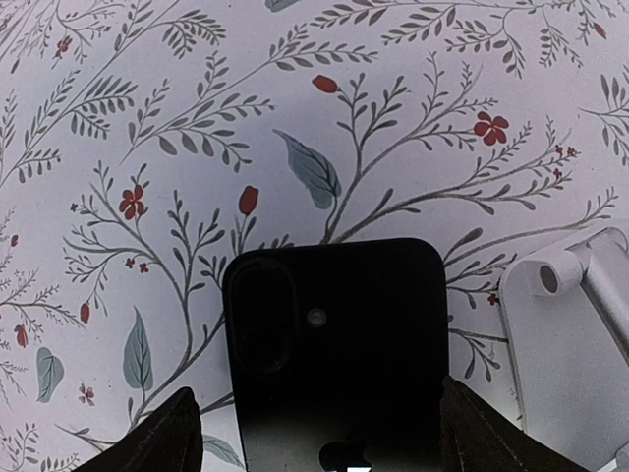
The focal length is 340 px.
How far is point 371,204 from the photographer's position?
0.358ft

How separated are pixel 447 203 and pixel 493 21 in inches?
3.52

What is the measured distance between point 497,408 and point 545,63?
0.469 ft

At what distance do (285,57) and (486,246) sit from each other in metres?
0.101

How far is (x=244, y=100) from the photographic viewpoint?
0.115 meters

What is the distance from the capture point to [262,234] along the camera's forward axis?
0.111 m

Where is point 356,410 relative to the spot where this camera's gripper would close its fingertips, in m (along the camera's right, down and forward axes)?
(0.012, 0.004, 0.004)

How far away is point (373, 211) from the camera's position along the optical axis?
109 millimetres

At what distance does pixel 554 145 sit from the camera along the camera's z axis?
0.106 metres

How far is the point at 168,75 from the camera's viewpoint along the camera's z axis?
0.389 ft

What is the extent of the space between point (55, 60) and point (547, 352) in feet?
0.871

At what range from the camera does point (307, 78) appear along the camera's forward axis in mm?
114

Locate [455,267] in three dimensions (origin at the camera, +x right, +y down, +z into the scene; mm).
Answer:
(47, 11, 105)

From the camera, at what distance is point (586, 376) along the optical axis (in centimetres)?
9.4

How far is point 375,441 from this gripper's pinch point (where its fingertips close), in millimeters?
25

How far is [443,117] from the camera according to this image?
0.110m

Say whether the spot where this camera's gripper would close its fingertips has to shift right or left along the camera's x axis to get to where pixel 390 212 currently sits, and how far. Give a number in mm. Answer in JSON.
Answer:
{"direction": "right", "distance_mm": 23}

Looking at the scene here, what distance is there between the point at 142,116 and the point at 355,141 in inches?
3.36

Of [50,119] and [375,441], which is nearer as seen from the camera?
[375,441]

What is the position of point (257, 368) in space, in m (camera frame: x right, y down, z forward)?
(-0.019, 0.043, 0.100)

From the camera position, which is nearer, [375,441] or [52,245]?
[375,441]

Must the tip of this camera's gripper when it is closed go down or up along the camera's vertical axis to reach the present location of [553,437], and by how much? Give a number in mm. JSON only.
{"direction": "down", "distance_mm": 29}

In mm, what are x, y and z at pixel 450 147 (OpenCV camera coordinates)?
(47, -30, 109)

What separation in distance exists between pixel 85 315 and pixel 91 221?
0.127 feet
